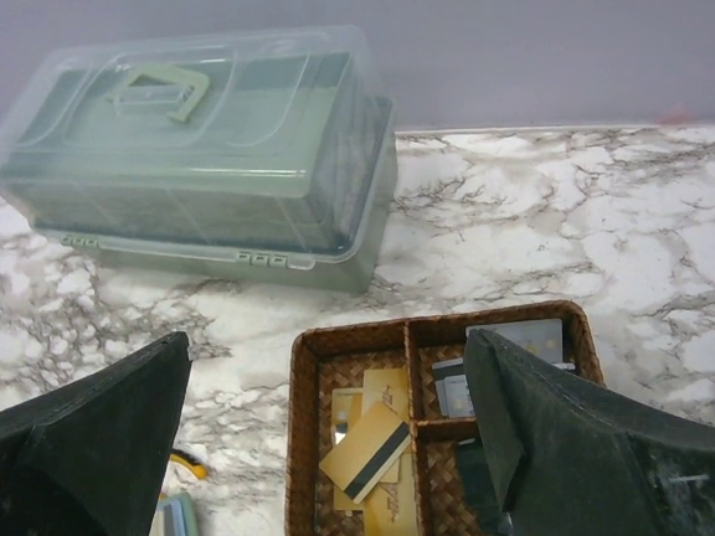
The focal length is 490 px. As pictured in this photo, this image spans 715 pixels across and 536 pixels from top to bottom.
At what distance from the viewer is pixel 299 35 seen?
0.476 meters

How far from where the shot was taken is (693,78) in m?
0.521

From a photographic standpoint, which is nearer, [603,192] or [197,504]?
[197,504]

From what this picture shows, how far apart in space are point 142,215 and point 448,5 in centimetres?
37.7

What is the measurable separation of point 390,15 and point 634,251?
1.170 ft

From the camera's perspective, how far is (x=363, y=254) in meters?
0.495

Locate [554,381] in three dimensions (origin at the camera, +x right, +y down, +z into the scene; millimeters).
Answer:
(40, 23, 100)

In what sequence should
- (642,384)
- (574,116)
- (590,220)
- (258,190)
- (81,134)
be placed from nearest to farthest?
(258,190) → (642,384) → (81,134) → (590,220) → (574,116)

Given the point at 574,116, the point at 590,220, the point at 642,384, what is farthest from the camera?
the point at 574,116

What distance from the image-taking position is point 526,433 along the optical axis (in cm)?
10.6

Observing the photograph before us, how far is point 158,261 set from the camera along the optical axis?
60.4cm

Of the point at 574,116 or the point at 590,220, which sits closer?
the point at 590,220

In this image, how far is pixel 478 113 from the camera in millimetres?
618

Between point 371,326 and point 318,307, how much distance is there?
12.6 centimetres

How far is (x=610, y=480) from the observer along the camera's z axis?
0.236 ft

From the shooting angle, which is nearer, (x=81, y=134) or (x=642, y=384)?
(x=642, y=384)

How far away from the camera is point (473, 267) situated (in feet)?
1.778

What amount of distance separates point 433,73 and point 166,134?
31.4cm

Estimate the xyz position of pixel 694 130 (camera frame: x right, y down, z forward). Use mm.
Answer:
(383, -156, 557)

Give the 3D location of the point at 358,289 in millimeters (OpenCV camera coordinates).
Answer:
(0, 24, 545)

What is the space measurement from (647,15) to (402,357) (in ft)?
1.342

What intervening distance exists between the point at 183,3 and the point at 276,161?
0.297m

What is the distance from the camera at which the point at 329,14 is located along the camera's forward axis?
1.750 feet
